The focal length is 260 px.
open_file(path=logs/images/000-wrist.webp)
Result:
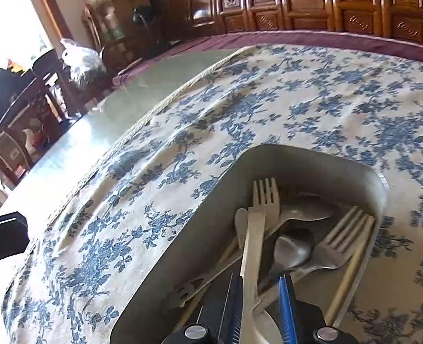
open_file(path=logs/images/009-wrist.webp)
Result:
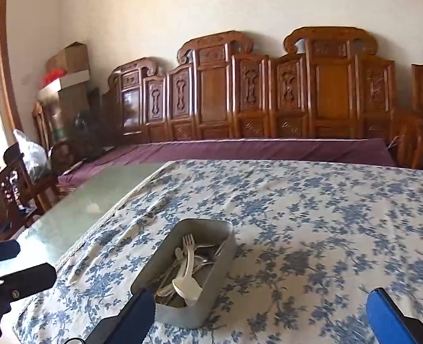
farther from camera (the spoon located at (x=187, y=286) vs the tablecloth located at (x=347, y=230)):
The tablecloth
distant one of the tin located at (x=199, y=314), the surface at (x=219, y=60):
The surface at (x=219, y=60)
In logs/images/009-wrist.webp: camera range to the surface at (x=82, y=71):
201.7 centimetres
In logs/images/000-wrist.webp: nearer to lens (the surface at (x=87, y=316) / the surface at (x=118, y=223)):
The surface at (x=87, y=316)
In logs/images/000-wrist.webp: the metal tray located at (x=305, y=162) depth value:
20.7 centimetres
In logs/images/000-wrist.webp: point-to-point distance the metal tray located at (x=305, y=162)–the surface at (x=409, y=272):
12.5 centimetres
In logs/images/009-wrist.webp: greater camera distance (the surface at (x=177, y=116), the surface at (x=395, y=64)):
The surface at (x=177, y=116)
